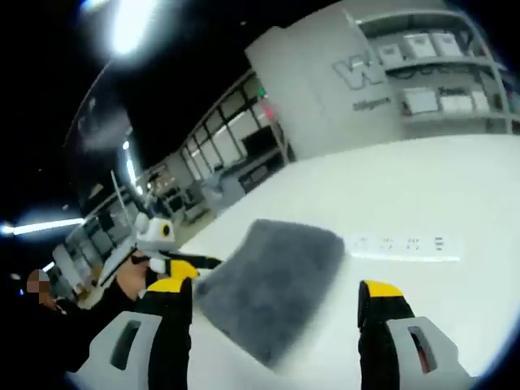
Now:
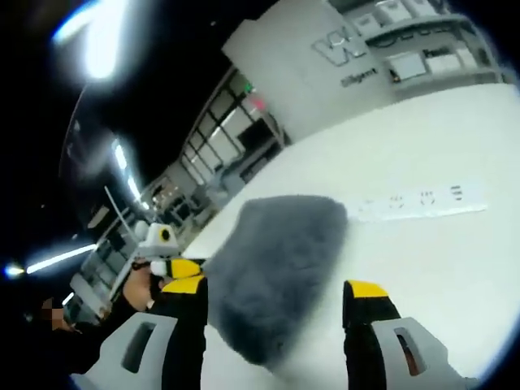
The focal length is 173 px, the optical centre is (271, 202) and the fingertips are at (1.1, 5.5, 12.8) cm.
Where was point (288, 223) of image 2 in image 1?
[294, 251]
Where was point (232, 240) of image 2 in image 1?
[240, 254]
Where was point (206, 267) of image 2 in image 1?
[212, 275]
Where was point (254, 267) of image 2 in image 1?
[259, 283]
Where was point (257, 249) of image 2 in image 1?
[263, 267]
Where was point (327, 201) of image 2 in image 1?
[329, 234]
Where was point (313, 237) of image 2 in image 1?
[315, 265]
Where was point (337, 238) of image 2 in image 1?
[335, 269]
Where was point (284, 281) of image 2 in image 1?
[286, 300]
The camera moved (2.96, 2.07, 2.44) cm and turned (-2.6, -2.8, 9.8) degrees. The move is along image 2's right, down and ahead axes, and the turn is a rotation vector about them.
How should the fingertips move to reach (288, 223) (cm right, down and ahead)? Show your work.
Match in image 1: (294, 251)
Lens distortion: small
Corrected for the turn = (294, 251) rotated by (2.6, 2.8, -9.8) degrees = (310, 238)
Shift in x = 310 - 288 = 22 px
Pixels from centre = 310 - 271 = 39 px
Depth = (focal length × move right - pixels from centre × move ahead) / shift = (173 × 2.96 - 39 × 2.44) / 22 = (512.08 - 95.16) / 22 = 416.92 / 22 = 19.0 cm
Right of the camera = (x - centre x) × depth / focal length = (288 - 271) × 19.0 / 173 = 1.9 cm
Down from the camera = (y - centre y) × depth / focal length = (223 - 202) × 19.0 / 173 = 2.3 cm
From the fingertips = (right, down, depth) - fingertips = (1.9, 2.3, 19.0) - (1.1, 5.5, 12.8) = (0.8, -3.2, 6.2) cm
Would the fingertips close on that exact spot? no
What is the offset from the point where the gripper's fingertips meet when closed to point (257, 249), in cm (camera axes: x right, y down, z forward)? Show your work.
Match in image 1: (263, 267)
Lens distortion: small
Corrected for the turn = (263, 267) rotated by (2.6, 2.8, -9.8) degrees = (282, 258)
Shift in x = 282 - 257 = 25 px
Pixels from centre = 282 - 271 = 11 px
Depth = (focal length × move right - pixels from centre × move ahead) / shift = (173 × 2.96 - 11 × 2.44) / 25 = (512.08 - 26.84) / 25 = 485.24 / 25 = 19.4 cm
Right of the camera ≈ -1.6 cm
Down from the camera ≈ 5.5 cm
From the fingertips = (right, down, depth) - fingertips = (-1.6, 5.5, 19.4) - (1.1, 5.5, 12.8) = (-2.7, 0.0, 6.6) cm
Would the fingertips close on that exact spot? no
